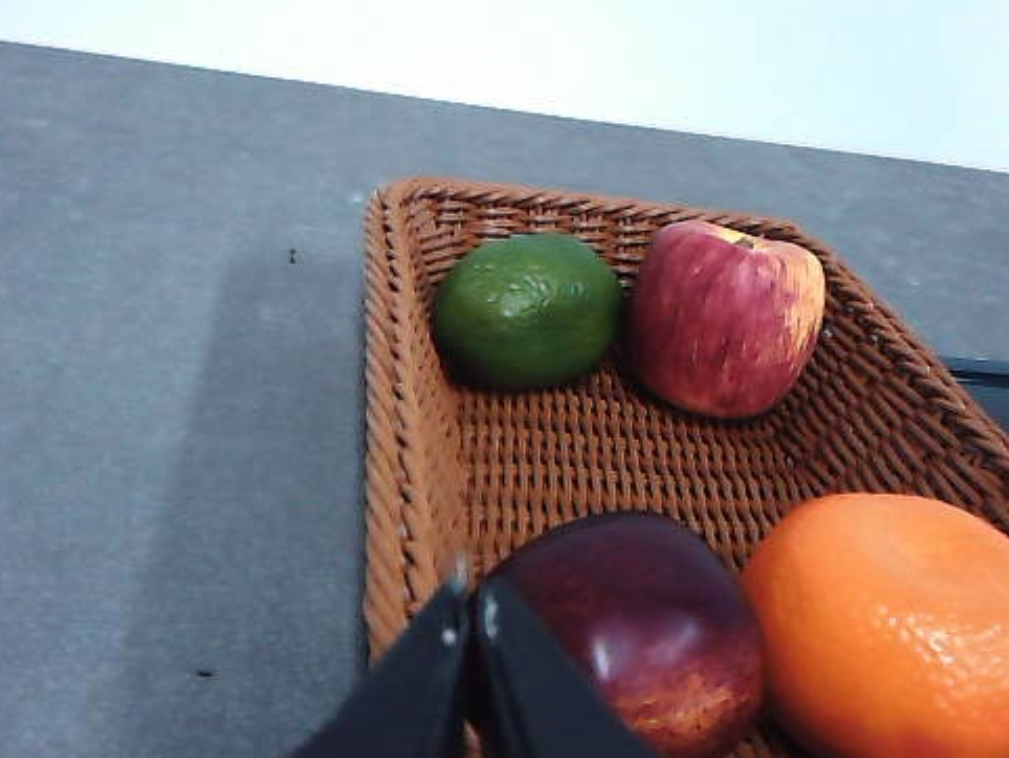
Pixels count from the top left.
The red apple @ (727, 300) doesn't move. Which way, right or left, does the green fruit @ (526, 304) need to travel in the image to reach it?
right
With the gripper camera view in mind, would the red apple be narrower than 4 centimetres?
No
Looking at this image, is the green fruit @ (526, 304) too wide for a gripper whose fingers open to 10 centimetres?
No
